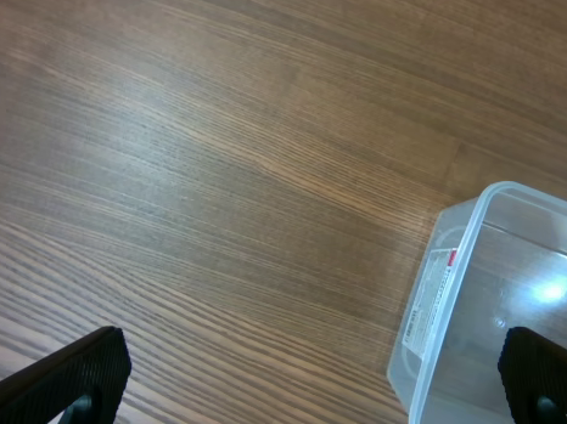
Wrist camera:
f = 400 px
(1) Hey, is the container located at (534, 265) within 0.5 metres of your fingertips right now?
[A] Yes
[B] No
Solution: A
